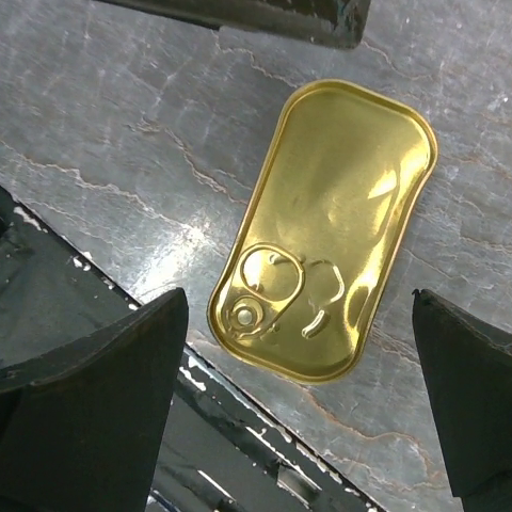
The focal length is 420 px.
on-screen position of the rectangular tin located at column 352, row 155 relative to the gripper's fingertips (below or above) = above
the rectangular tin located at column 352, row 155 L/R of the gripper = right
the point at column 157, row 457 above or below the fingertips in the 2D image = below
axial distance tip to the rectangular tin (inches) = 1.4
